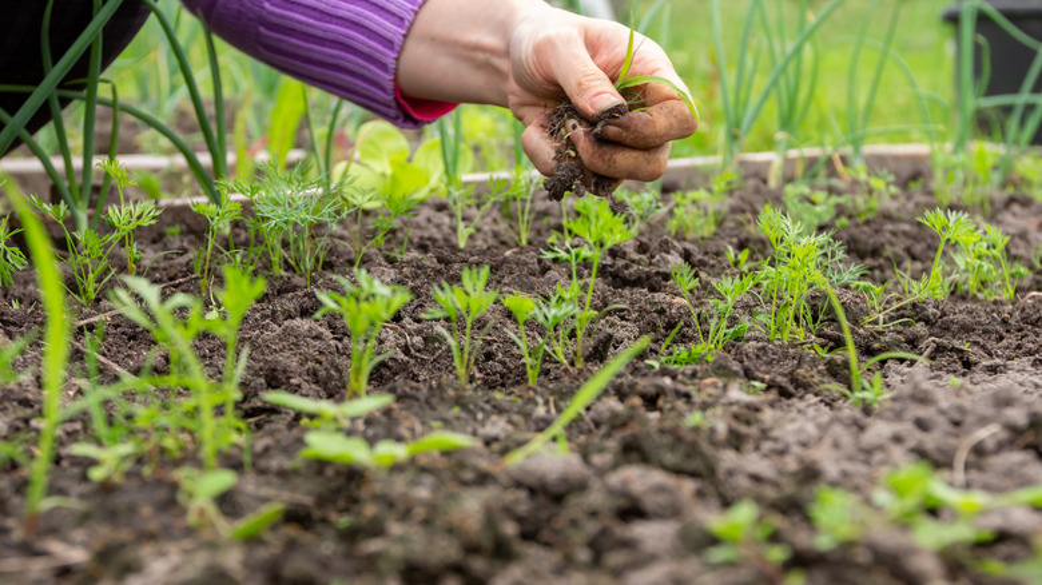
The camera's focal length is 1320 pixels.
Q1. need width of the soil clump on roots seen at (571, 158)
a) 0.044 m b) 0.024 m c) 0.007 m d) 0.013 m
A1. a)

Q2. What is the length of the green sprout seen at (597, 245) at its widest or tallest, whichever is longer?
a) 0.166 m b) 0.077 m c) 0.244 m d) 0.113 m
A2. b)

